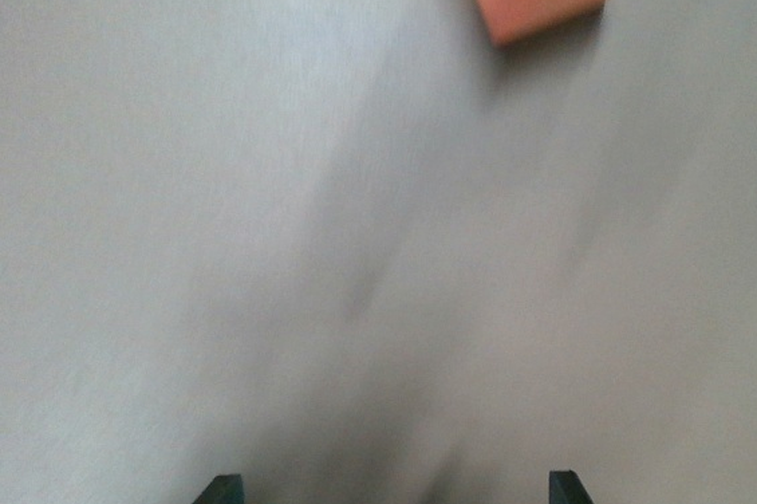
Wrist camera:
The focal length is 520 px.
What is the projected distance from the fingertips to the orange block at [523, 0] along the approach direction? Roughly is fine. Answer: 5 centimeters.
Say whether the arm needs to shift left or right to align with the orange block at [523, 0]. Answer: Right.
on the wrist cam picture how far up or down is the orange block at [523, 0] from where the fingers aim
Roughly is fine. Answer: 16 centimeters up.
